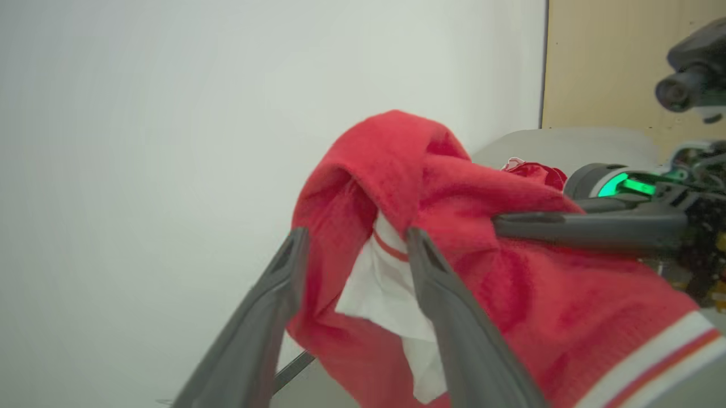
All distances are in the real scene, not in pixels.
> The spot at pixel (199, 287) from the spot at pixel (427, 52), distance?
782 mm.
> What's the distance from my viewpoint to the spot at pixel (503, 56)?
1060 mm.
> What's the range from the camera to the spot at pixel (88, 106)?
352 mm.
> Which lies at a shorter distance from the camera: the spot at pixel (199, 287) or the spot at pixel (427, 52)?
The spot at pixel (199, 287).
> How far into the scene is the spot at pixel (282, 112), counting from the camera?
534 mm.
